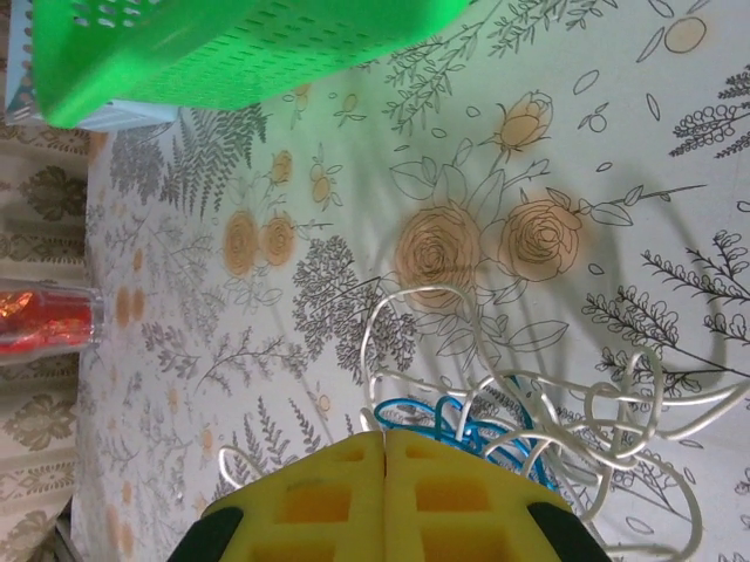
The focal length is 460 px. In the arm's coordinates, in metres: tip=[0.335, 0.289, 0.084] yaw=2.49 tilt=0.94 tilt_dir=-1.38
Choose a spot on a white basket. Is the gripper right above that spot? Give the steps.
White basket: at (118, 116)
Spot straight below the gripper: (538, 413)
Gap right in the picture ≈ -0.290 m
Gap up in the picture ≈ 0.191 m
Picture right, in the arm's axes = (cos(yaw), sin(yaw)) = (cos(2.49), sin(2.49)) = (-0.795, 0.606)
Picture up, in the arm's axes = (-sin(yaw), cos(yaw)) = (-0.606, -0.795)
Move = gap right · picture right + gap up · picture up = -0.290 · (-0.795, 0.606) + 0.191 · (-0.606, -0.795) = (0.115, -0.328) m
Goal = tip + move = (0.335, 0.289) + (0.115, -0.328) = (0.450, -0.039) m
Length of the move = √(0.115² + (-0.328)²) = 0.348 m
Lined up (within 0.02 m)? 0.348 ≥ 0.02, so no
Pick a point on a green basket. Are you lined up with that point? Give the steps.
Green basket: at (215, 69)
Spot straight below the gripper: (538, 413)
Gap right in the picture ≈ -0.095 m
Gap up in the picture ≈ 0.131 m
Picture right, in the arm's axes = (cos(yaw), sin(yaw)) = (cos(2.49), sin(2.49)) = (-0.795, 0.606)
Picture up, in the arm's axes = (-sin(yaw), cos(yaw)) = (-0.606, -0.795)
Move = gap right · picture right + gap up · picture up = -0.095 · (-0.795, 0.606) + 0.131 · (-0.606, -0.795) = (-0.004, -0.162) m
Goal = tip + move = (0.335, 0.289) + (-0.004, -0.162) = (0.331, 0.127) m
Length of the move = √((-0.004)² + (-0.162)²) = 0.162 m
Lined up (within 0.02 m)? 0.162 ≥ 0.02, so no
